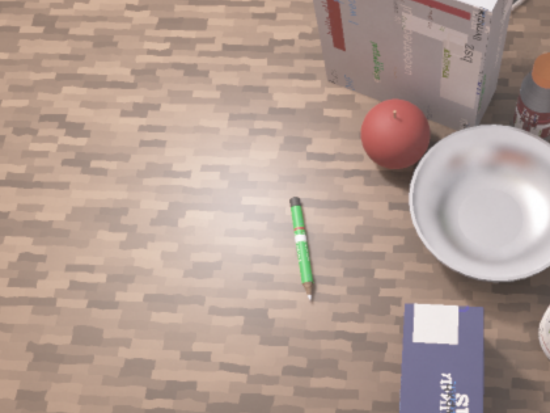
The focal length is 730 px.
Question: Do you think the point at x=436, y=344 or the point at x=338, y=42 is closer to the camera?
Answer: point at x=436, y=344

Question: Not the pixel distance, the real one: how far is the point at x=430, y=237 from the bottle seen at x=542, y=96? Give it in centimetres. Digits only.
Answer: 16.6

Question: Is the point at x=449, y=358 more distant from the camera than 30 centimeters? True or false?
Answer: True

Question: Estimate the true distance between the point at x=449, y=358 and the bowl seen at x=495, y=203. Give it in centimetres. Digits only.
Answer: 19.0

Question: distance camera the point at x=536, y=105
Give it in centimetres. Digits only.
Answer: 64.8

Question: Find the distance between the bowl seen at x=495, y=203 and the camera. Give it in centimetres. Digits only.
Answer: 68.9

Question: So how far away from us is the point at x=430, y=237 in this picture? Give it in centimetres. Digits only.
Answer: 66.6

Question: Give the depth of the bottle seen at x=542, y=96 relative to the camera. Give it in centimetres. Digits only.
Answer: 63.8

